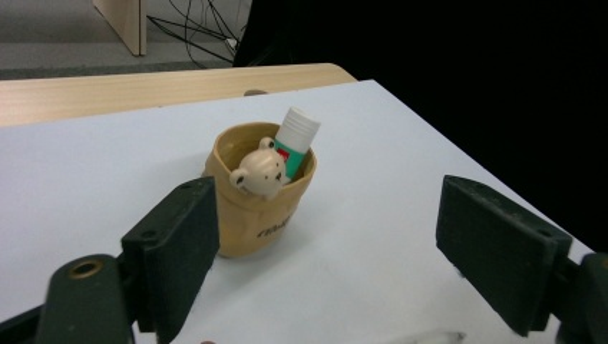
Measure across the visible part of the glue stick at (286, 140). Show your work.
Physical size ~ 2.5 cm
Edges: (275, 135), (307, 151)
Size in the image = sqrt((307 - 275)**2 + (151 - 135)**2) = 36 px
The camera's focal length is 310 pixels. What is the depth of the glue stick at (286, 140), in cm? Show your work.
Depth = focal length * physical size / size in the image = 310 * 2.5 / 36 = 21.5 cm
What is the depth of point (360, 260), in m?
0.28
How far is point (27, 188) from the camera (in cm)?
22.7
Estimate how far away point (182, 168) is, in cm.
28.8
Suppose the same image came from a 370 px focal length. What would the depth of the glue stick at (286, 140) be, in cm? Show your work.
Depth = focal length * physical size / size in the image = 370 * 2.5 / 36 = 25.7 cm
